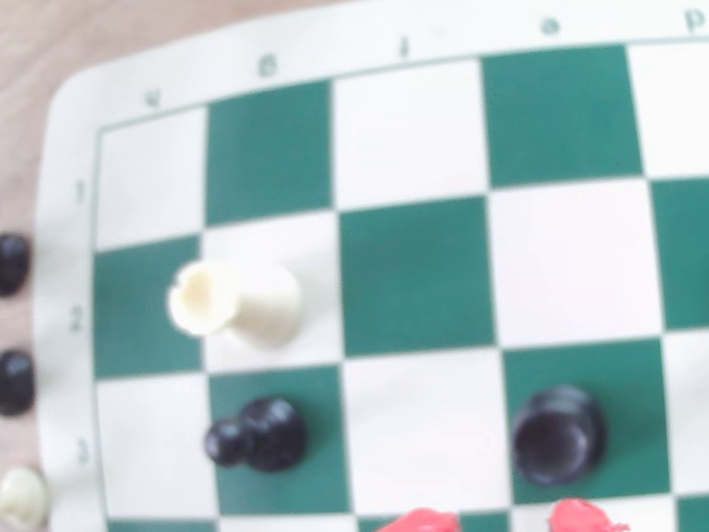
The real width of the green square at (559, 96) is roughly 36 mm.
